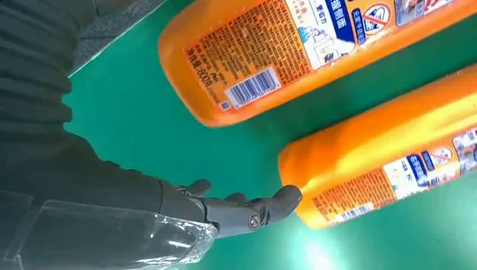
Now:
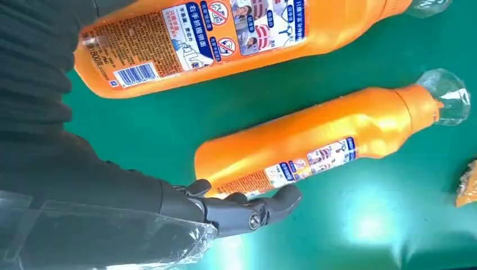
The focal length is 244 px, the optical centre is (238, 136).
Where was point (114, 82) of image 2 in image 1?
[225, 105]
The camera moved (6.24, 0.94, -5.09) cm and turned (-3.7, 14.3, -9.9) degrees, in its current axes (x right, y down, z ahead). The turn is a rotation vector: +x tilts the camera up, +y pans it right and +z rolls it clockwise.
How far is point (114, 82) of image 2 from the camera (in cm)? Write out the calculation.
In image 1: (225, 105)
Lens distortion: small
With the camera's turn undone = (225, 105) rotated by (3.7, -14.3, 9.9) degrees = (169, 80)
Disparity in x = 169 - 114 = 55 px
Pixels from centre = 169 - 238 = -69 px
Depth = (focal length * move right - pixels from centre * move ahead) / disparity = (244 * 6.24 - (-69) * (-5.09)) / 55 = (1522.56 - 351.21) / 55 = 1171.35 / 55 = 21.3 cm
